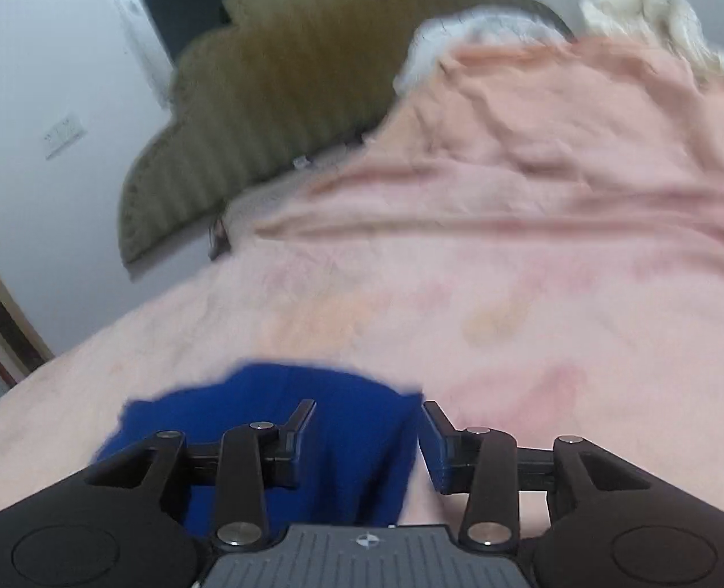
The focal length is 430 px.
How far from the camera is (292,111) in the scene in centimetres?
134.5

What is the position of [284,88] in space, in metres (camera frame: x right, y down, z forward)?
(-0.262, -0.700, 1.307)

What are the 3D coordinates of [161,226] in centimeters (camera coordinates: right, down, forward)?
(-67.8, -23.1, 131.4)

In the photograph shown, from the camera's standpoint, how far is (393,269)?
13.80 inches

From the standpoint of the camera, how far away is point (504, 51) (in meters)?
0.526

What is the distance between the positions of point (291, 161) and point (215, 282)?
95.0cm

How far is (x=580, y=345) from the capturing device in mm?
194

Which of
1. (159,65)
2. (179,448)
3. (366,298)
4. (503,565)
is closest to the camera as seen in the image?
(503,565)

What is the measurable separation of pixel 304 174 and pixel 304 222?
0.703 metres

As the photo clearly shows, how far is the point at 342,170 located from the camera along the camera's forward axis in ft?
1.926

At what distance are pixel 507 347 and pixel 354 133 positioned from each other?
4.493ft

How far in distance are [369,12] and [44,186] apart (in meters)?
1.311

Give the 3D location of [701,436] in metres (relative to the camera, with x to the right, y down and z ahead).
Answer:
(0.136, 0.056, 0.122)

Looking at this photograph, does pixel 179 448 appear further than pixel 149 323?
No

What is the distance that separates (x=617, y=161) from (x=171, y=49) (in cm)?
148.0

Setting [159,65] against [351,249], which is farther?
[159,65]

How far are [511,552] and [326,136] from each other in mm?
1495

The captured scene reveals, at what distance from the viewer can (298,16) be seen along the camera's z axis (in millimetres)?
1235

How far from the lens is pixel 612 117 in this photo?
37.0cm

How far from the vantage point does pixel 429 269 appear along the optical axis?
32.5cm

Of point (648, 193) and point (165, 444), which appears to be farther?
point (648, 193)

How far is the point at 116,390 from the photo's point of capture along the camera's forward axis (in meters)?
0.414

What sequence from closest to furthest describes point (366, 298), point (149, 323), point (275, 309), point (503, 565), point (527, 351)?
point (503, 565) → point (527, 351) → point (366, 298) → point (275, 309) → point (149, 323)
